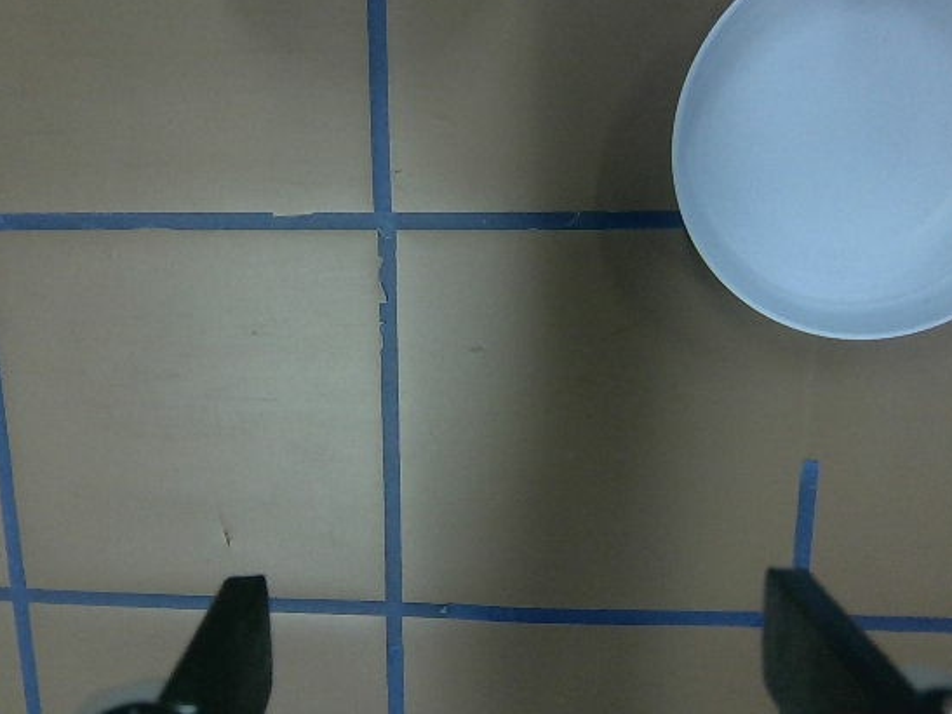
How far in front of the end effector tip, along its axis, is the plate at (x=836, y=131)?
Roughly 11.0 in
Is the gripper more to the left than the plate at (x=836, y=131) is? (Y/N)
Y
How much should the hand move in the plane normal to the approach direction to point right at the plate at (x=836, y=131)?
7.4 in right, 4.5 in up
